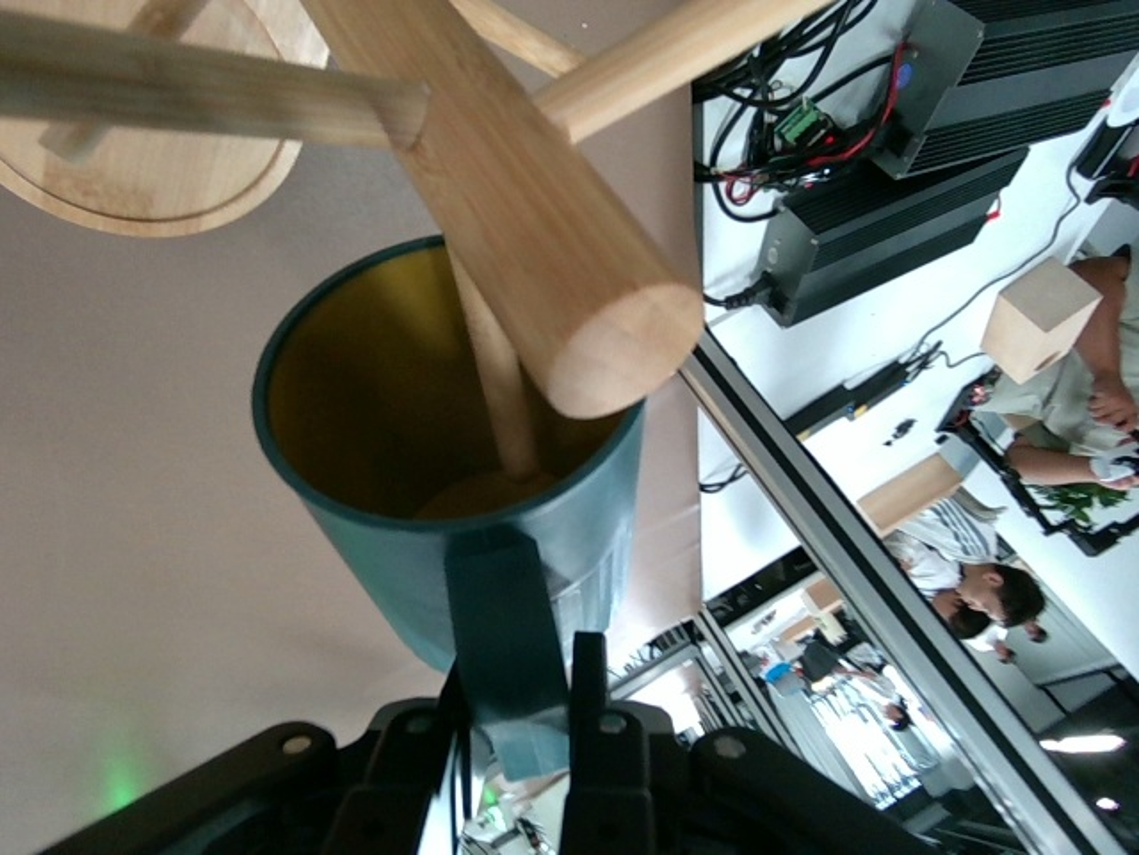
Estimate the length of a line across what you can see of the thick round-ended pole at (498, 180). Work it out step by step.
Actual size ~ 2.2 cm
Opposite edges: (439, 224), (562, 133)
Size in pixels = sqrt((562 - 439)**2 + (224 - 133)**2) = 153 px
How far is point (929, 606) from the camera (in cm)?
50.9
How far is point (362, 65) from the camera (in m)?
0.115
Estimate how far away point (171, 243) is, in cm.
35.4
